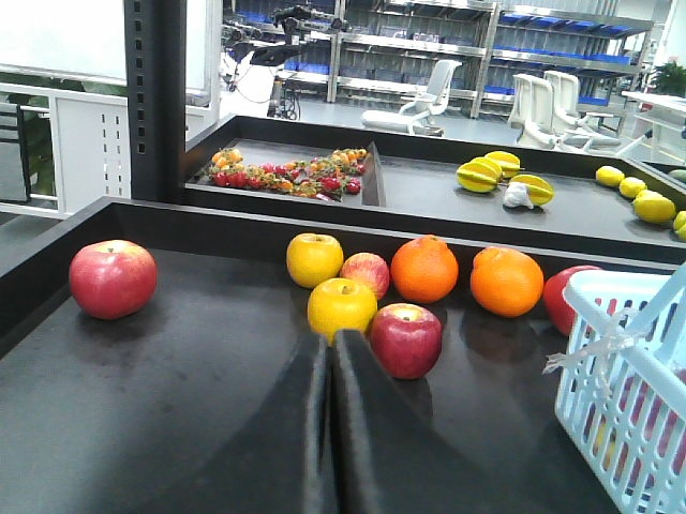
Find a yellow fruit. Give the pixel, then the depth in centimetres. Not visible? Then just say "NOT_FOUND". (343, 308), 60 cm
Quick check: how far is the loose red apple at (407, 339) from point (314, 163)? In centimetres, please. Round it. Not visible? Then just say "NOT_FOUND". 82 cm
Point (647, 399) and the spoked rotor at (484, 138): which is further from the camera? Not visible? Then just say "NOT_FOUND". NOT_FOUND
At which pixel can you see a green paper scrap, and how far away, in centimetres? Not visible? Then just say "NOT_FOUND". NOT_FOUND
